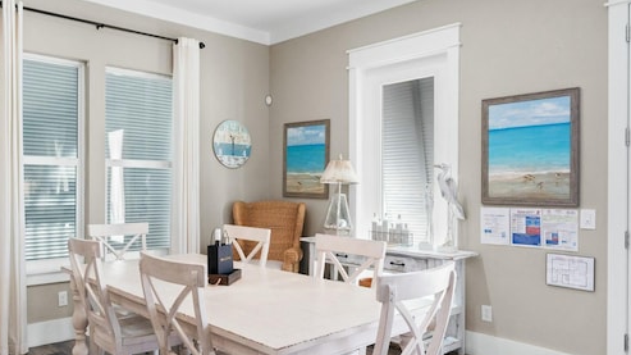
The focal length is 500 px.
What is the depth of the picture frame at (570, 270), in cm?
314.6
